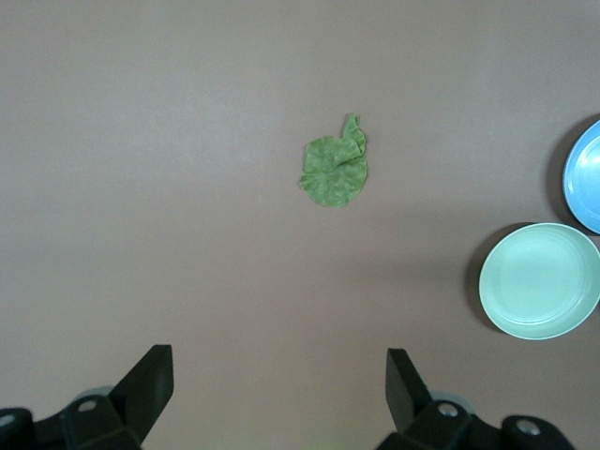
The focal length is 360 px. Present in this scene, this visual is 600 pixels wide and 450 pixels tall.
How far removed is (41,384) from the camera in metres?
0.678

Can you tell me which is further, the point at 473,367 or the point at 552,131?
the point at 473,367

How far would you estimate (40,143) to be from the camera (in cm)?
60.3

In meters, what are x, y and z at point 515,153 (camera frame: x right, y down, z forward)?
(0.341, -0.122, 0.579)

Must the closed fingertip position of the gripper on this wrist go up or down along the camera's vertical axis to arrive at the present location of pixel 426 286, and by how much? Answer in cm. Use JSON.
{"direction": "down", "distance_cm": 3.6}

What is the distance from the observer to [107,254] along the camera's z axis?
631 millimetres

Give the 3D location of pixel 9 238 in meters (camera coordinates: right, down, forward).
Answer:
(-0.514, 0.017, 0.632)

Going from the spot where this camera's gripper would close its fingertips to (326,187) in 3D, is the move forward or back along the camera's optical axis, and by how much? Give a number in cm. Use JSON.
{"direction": "forward", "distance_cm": 43.3}

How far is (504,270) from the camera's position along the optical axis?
60.0 cm

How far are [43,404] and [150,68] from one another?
649mm

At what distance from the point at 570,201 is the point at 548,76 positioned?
0.197 meters

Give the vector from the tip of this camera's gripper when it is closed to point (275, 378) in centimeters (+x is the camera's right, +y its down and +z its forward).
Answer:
(-4.0, 20.9, 49.4)

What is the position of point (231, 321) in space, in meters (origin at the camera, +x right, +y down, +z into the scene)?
(-0.127, 0.163, 0.643)

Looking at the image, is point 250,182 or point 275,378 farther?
point 275,378

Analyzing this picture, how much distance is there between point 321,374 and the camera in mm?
654

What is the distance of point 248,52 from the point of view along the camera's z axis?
56.8 centimetres

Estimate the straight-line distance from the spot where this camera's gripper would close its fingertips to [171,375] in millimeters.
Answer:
47

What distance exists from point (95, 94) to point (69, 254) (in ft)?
0.912

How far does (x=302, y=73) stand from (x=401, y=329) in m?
0.460

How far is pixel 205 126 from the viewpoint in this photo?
58.9cm

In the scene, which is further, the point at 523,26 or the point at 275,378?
the point at 275,378

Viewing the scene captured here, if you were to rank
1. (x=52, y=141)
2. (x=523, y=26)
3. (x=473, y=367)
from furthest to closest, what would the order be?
1. (x=473, y=367)
2. (x=52, y=141)
3. (x=523, y=26)

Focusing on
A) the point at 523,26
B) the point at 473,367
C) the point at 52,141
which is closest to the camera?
the point at 523,26

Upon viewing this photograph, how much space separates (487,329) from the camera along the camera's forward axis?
0.630 m

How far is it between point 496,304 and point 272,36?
56.8 centimetres

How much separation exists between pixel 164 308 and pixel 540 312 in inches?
25.58

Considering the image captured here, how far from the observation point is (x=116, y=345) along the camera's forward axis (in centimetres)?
65.9
